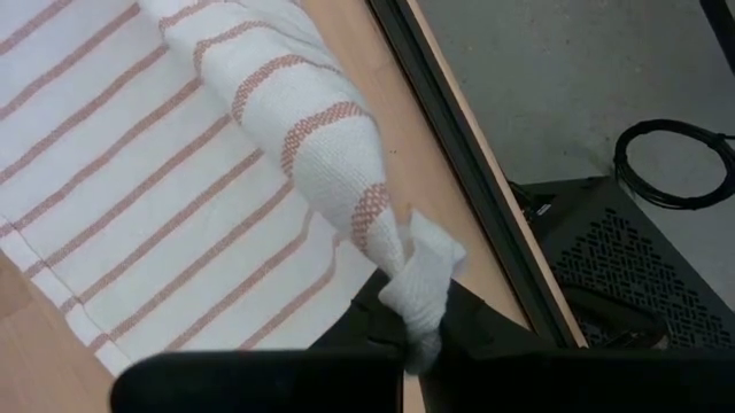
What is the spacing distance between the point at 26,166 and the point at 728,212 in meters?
1.596

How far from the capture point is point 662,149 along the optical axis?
1105mm

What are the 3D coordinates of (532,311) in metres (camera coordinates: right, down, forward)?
(0.116, 0.072, 0.258)

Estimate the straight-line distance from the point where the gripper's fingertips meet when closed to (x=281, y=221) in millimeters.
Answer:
166

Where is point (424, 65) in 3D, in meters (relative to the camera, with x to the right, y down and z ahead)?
(0.039, -0.095, 0.247)

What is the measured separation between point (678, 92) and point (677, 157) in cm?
21.0

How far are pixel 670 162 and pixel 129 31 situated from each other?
1377mm

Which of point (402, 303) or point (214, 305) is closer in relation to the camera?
point (402, 303)

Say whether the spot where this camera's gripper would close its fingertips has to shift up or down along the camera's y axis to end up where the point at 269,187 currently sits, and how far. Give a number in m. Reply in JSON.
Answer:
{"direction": "up", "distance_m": 0.033}

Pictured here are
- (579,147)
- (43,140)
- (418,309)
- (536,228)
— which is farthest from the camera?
(579,147)

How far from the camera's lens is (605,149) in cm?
113.2

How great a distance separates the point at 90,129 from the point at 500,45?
1119 millimetres

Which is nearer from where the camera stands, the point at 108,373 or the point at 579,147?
the point at 108,373

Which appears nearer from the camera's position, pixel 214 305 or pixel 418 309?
pixel 418 309

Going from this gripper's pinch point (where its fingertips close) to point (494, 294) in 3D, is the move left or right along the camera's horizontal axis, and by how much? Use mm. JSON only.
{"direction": "right", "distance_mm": 82}

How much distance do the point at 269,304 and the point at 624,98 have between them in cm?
128.6

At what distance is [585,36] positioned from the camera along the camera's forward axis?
3.661 feet

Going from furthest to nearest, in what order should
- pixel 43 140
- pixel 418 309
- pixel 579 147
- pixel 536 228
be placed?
pixel 579 147
pixel 536 228
pixel 43 140
pixel 418 309

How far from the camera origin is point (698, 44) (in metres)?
1.136

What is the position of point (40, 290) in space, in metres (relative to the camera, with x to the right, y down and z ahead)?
(-0.226, 0.057, 0.254)

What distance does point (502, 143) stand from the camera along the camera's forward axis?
111.2cm

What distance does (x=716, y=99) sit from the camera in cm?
114.2

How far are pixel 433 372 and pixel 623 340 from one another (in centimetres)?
24.8

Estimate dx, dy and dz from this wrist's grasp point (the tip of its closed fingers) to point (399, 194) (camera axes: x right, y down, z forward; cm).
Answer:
(1.2, -2.8, 15.3)

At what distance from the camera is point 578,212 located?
559 millimetres

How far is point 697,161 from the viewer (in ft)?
3.630

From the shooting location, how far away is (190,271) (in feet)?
0.844
